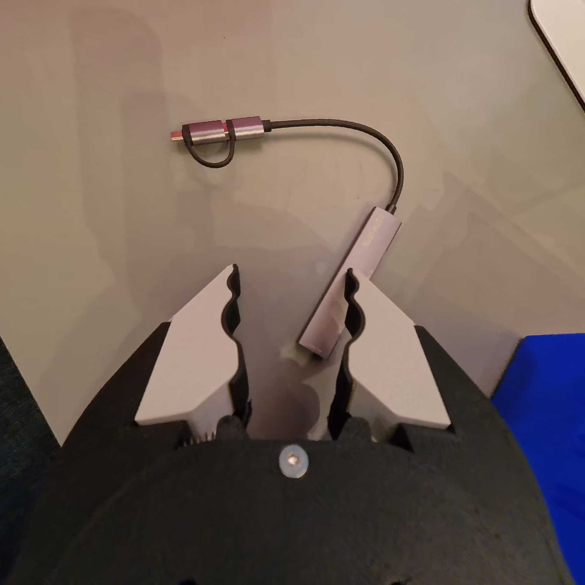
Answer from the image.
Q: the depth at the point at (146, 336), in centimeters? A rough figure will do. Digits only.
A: 14
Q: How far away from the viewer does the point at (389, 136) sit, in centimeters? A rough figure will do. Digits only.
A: 18
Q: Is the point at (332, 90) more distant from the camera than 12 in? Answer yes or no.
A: No.
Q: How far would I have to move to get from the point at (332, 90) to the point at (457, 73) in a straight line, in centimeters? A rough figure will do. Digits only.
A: 11
